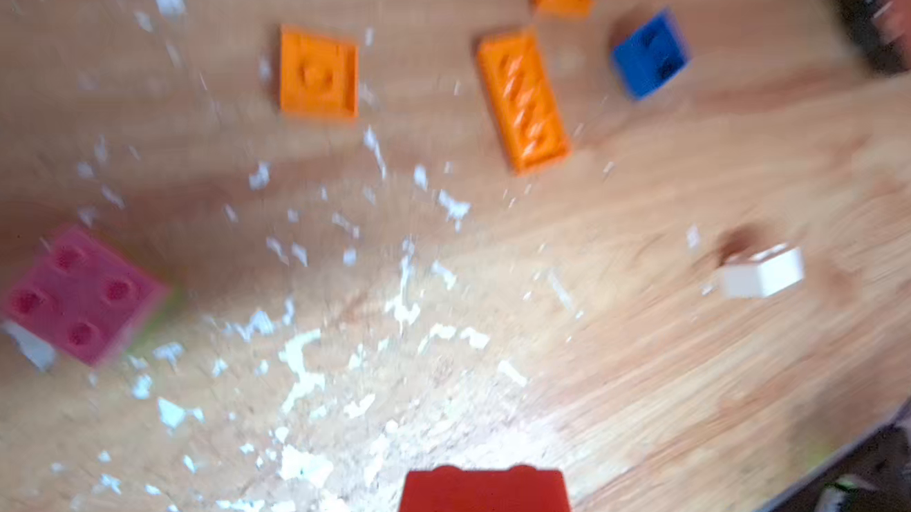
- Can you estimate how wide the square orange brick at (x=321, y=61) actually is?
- 0.033 meters.
